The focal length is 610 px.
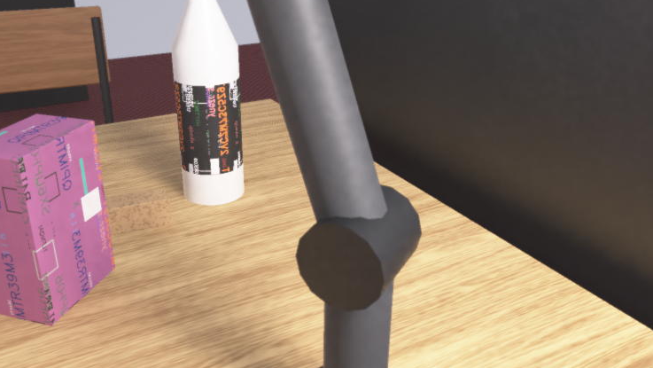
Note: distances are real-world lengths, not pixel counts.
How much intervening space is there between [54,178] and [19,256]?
2.78 inches

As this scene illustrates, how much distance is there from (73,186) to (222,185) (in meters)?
0.227

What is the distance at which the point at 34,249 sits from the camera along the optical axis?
0.494 meters

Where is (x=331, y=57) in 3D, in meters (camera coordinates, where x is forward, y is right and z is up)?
(0.324, 0.003, 0.068)

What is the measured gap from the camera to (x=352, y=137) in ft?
1.098

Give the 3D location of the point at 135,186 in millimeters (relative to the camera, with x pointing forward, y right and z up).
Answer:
(785, -248, -3)

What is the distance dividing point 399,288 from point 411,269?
38 mm

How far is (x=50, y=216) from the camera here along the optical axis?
50.6 centimetres

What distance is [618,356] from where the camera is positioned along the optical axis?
50.8cm

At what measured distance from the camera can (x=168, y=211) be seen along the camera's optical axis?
2.257 feet

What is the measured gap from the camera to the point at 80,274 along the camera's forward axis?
556mm

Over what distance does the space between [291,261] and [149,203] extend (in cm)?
17.7

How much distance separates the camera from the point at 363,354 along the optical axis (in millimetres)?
378

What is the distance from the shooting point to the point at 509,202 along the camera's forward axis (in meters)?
0.724

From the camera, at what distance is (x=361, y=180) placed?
1.115ft

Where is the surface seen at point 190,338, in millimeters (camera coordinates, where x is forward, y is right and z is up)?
(517, -116, -131)

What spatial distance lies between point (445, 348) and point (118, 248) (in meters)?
0.353
